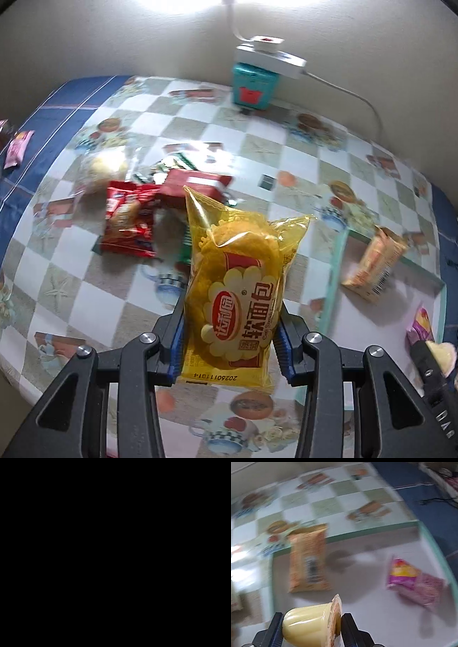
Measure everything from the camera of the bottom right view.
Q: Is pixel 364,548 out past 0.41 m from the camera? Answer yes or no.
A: No.
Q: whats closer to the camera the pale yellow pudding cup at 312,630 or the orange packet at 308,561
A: Pretty sure it's the pale yellow pudding cup.
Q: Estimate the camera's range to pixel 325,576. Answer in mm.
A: It's roughly 267 mm from the lens.
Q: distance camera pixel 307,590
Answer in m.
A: 0.239 m or so.
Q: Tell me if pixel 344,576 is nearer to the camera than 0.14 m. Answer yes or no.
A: No.
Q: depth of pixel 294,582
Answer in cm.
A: I'd say 23.3 cm.
